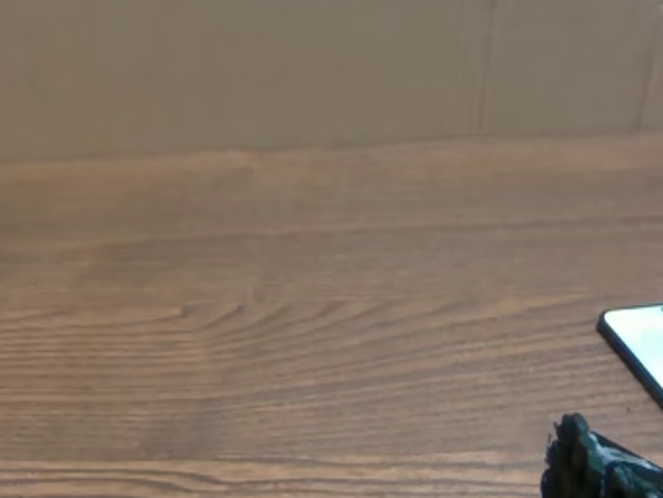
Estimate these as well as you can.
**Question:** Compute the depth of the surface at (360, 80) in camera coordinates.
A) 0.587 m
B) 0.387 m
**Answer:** A

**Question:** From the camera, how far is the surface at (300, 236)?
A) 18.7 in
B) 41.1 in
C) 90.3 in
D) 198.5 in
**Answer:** A

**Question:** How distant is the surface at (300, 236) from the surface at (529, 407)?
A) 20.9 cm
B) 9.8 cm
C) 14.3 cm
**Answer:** A

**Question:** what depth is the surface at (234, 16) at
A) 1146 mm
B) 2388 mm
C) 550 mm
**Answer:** C

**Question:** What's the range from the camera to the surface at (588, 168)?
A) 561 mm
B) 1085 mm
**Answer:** A

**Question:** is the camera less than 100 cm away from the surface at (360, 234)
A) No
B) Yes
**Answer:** B

